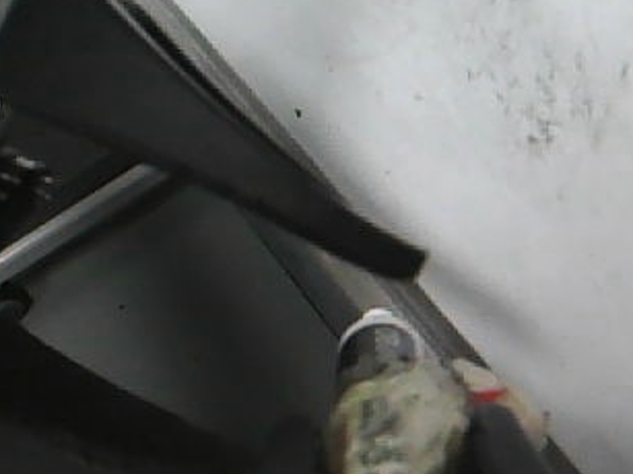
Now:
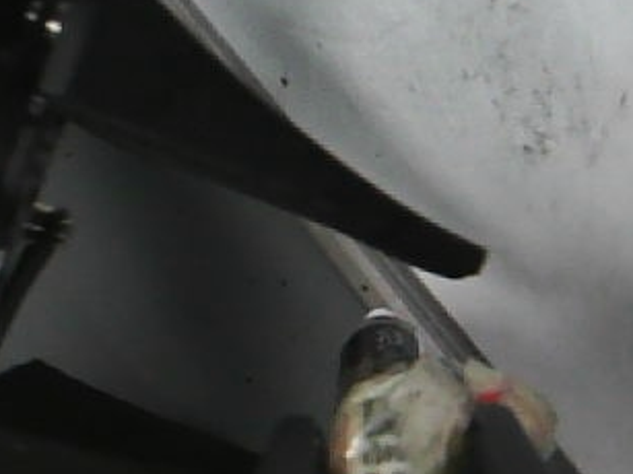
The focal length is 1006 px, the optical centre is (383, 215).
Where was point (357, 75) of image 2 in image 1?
[366, 91]
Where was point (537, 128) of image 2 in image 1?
[540, 117]
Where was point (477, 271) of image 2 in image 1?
moved
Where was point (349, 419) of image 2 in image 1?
on the gripper
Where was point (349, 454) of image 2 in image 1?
on the gripper
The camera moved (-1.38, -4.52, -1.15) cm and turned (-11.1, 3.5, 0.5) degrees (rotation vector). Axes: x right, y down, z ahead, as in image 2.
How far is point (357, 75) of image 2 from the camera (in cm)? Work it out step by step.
In image 1: (366, 91)
Lens distortion: small
Without the rotation = (366, 91) rotated by (11.1, -3.5, -0.5) degrees = (300, -115)
Disparity in y = -115 − 75 = -190 px
Pixels from centre = -115 − 215 = -330 px
Depth = (focal length × move down − pixels from centre × move ahead) ÷ disparity = (1006 × (-4.52) − (-330) × (-1.15)) ÷ (-190) = (-4547.12 − 379.5) ÷ (-190) = -4926.62 ÷ (-190) = 25.9 cm
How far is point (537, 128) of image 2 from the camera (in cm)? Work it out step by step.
In image 1: (540, 117)
Lens distortion: small
Without the rotation = (540, 117) rotated by (11.1, -3.5, -0.5) degrees = (480, -86)
Disparity in y = -86 − 128 = -214 px
Pixels from centre = -86 − 215 = -301 px
Depth = (focal length × move down − pixels from centre × move ahead) ÷ disparity = (1006 × (-4.52) − (-301) × (-1.15)) ÷ (-214) = (-4547.12 − 346.15) ÷ (-214) = -4893.27 ÷ (-214) = 22.9 cm
